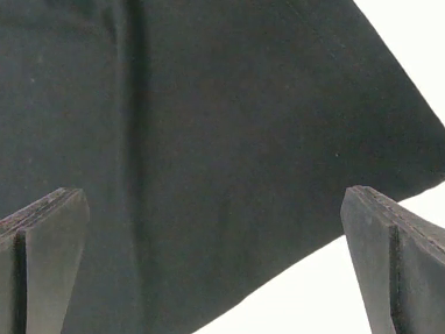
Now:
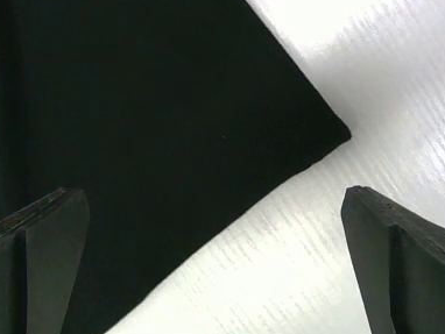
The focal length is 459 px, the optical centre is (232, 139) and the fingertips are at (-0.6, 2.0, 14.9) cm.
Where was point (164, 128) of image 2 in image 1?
[277, 141]
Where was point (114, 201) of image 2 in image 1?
[221, 206]
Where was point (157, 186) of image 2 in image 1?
[265, 196]
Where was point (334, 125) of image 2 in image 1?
out of view
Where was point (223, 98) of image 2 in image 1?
[339, 116]
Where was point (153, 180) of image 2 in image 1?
[261, 190]
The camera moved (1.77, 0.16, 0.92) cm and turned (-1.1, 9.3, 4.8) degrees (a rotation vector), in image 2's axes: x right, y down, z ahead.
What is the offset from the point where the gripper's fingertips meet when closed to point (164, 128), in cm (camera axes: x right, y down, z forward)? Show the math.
Match in image 1: (277, 141)
Lens distortion: small
Corrected for the turn = (277, 141) rotated by (1.1, -9.3, -4.8) degrees = (202, 132)
Parallax in x = 202 − 164 = 38 px
Pixels from centre = 202 − 232 = -30 px
Depth = (focal length × move right − pixels from centre × move ahead) / parallax = (459 × 1.77 − (-30) × 0.92) / 38 = (812.43 − (-27.6)) / 38 = 840.03 / 38 = 22.1 cm
Right of the camera = (x − centre x) × depth / focal length = (164 − 232) × 22.1 / 459 = -3.3 cm
Down from the camera = (y − centre y) × depth / focal length = (128 − 139) × 22.1 / 459 = -0.5 cm
Offset = (right, down, depth) − fingertips = (-3.3, -0.5, 22.1) − (-0.6, 2.0, 14.9) = (-2.7, -2.5, 7.2) cm
Between the fingers? no
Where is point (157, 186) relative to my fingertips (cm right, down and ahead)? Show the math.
Match in image 1: (265, 196)
Lens distortion: small
Corrected for the turn = (265, 196) rotated by (1.1, -9.3, -4.8) degrees = (195, 187)
Parallax in x = 195 − 157 = 38 px
Pixels from centre = 195 − 232 = -37 px
Depth = (focal length × move right − pixels from centre × move ahead) / parallax = (459 × 1.77 − (-37) × 0.92) / 38 = (812.43 − (-34.04)) / 38 = 846.47 / 38 = 22.3 cm
Right of the camera = (x − centre x) × depth / focal length = (157 − 232) × 22.3 / 459 = -3.6 cm
Down from the camera = (y − centre y) × depth / focal length = (186 − 139) × 22.3 / 459 = 2.3 cm
Offset = (right, down, depth) − fingertips = (-3.6, 2.3, 22.3) − (-0.6, 2.0, 14.9) = (-3.0, 0.3, 7.4) cm
Between the fingers? no
